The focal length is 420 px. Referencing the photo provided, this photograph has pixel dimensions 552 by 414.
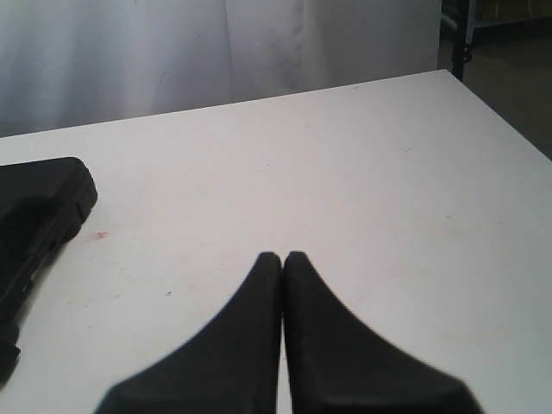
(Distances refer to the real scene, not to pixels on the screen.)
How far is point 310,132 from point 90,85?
50.2 centimetres

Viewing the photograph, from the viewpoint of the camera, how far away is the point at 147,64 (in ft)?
2.66

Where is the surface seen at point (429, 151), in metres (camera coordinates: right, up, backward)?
(0.180, 0.045, -0.496)

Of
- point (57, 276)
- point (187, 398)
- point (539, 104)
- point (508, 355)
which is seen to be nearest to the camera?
point (187, 398)

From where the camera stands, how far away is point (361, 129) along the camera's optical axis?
55.8cm

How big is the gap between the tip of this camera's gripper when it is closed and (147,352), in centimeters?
24.2

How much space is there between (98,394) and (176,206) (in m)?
0.21

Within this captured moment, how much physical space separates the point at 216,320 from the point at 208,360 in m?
0.02

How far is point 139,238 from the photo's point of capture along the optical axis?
0.43m

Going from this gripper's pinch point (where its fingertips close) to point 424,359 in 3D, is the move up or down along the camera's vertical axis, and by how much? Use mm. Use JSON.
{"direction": "down", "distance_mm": 81}

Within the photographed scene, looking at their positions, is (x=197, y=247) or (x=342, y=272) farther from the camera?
(x=197, y=247)

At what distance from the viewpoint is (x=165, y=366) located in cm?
6.3

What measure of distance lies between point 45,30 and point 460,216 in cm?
77.1

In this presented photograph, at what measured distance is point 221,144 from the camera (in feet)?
1.89

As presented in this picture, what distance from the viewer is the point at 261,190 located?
475mm

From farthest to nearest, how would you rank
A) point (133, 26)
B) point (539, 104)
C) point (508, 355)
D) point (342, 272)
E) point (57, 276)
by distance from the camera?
1. point (539, 104)
2. point (133, 26)
3. point (57, 276)
4. point (342, 272)
5. point (508, 355)

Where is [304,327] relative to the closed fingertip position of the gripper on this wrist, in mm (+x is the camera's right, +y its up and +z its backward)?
(4, 9, 43)

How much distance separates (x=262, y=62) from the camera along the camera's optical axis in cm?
80.5

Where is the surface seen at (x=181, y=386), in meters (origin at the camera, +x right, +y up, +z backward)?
(-0.012, -0.026, -0.056)

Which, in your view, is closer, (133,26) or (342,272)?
(342,272)

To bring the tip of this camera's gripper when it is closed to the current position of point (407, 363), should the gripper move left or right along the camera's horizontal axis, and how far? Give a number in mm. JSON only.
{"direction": "right", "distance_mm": 18}

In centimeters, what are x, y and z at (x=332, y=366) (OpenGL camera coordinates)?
(0.8, -2.6, -6.2)

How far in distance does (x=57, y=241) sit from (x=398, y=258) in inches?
12.54

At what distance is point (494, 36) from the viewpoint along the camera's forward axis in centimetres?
280.9

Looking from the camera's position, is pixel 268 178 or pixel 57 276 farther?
pixel 268 178

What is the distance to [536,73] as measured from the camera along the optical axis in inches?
89.80

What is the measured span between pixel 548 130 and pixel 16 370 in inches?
80.89
